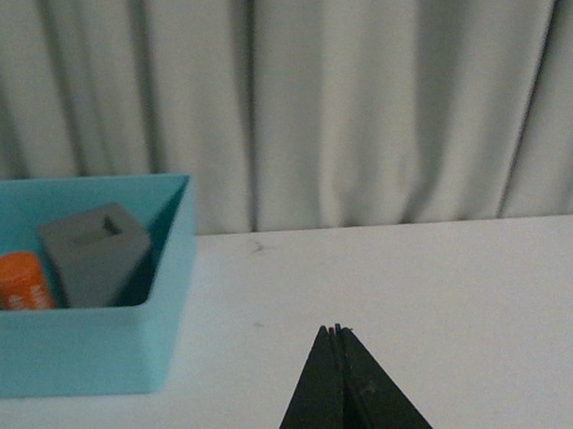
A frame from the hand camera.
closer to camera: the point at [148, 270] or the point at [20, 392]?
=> Pretty sure it's the point at [20, 392].
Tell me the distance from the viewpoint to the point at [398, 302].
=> The camera is 525 mm from the point at [398, 302].
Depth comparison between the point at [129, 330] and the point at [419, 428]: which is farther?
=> The point at [129, 330] is further away.
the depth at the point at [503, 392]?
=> Depth: 424 mm.
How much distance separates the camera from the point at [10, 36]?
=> About 477 mm from the camera.
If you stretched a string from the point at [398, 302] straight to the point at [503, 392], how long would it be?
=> It's about 135 mm.
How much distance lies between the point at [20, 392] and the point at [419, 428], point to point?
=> About 438 mm apart.
